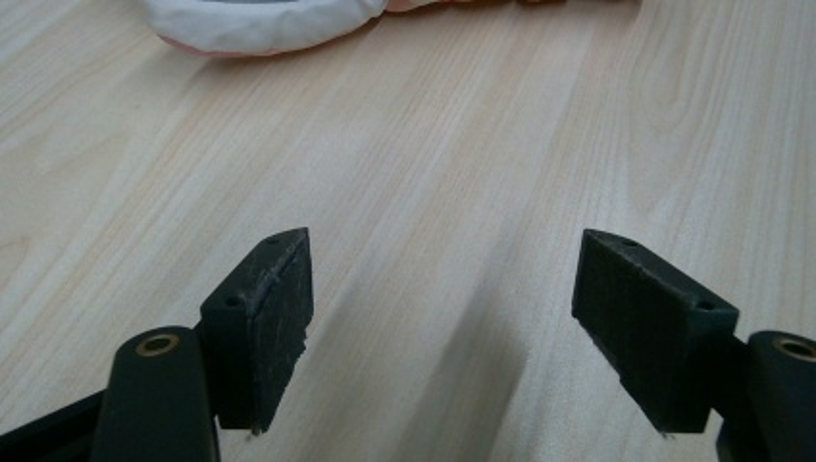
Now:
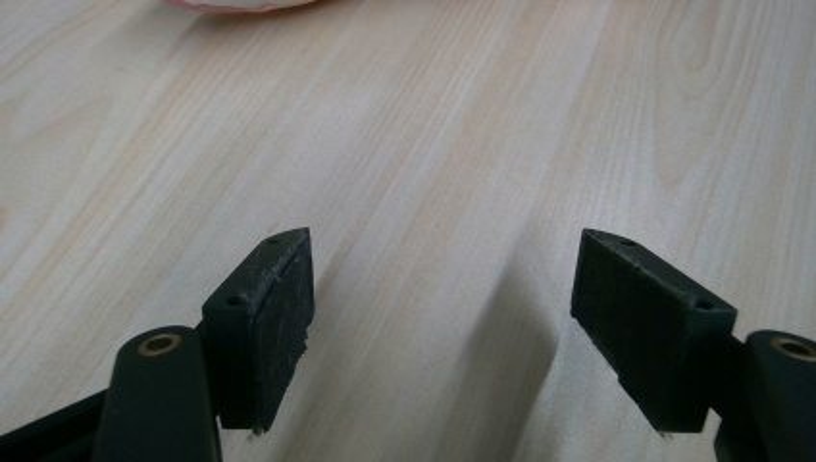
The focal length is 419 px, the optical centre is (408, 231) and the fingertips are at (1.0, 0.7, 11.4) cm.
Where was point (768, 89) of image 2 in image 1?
[733, 124]
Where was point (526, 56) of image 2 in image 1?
[509, 94]
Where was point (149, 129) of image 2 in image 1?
[162, 163]
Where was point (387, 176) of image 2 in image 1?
[381, 205]
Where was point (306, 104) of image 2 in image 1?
[307, 140]
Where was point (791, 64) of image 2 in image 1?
[753, 102]
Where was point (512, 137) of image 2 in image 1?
[497, 169]
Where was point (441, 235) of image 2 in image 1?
[430, 260]
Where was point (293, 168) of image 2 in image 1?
[294, 198]
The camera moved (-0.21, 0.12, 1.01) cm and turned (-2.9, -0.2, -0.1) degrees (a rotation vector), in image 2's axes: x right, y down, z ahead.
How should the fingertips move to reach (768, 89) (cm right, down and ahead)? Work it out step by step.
In image 1: (733, 124)
Lens distortion: small
Corrected for the turn = (733, 124) rotated by (2.9, 0.2, 0.1) degrees = (740, 101)
Parallax in x = 740 - 768 = -28 px
Pixels from centre = 740 - 408 = 332 px
Depth = (focal length * move right - pixels from centre * move ahead) / parallax = (419 * (-0.21) - 332 * 1.01) / (-28) = (-87.99 - 335.32) / (-28) = -423.31 / (-28) = 15.1 cm
Right of the camera: about 13.1 cm
Down from the camera: about -5.2 cm
Offset = (right, down, depth) - fingertips = (13.1, -5.2, 15.1) - (1.0, 0.7, 11.4) = (12.1, -5.9, 3.7) cm
If I closed now, would that point be between the fingertips? no
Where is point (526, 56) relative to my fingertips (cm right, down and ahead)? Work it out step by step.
In image 1: (509, 94)
Lens distortion: small
Corrected for the turn = (509, 94) rotated by (2.9, 0.2, 0.1) degrees = (513, 70)
Parallax in y = 70 - 56 = 14 px
Pixels from centre = 70 - 231 = -161 px
Depth = (focal length * move down - pixels from centre * move ahead) / parallax = (419 * 0.12 - (-161) * 1.01) / 14 = (50.28 - (-162.61)) / 14 = 212.89 / 14 = 15.2 cm
Right of the camera = (x - centre x) * depth / focal length = (526 - 408) * 15.2 / 419 = 4.3 cm
Down from the camera = (y - centre y) * depth / focal length = (56 - 231) * 15.2 / 419 = -6.3 cm
Offset = (right, down, depth) - fingertips = (4.3, -6.3, 15.2) - (1.0, 0.7, 11.4) = (3.3, -7.0, 3.8) cm
If I closed now, would that point be between the fingertips? no
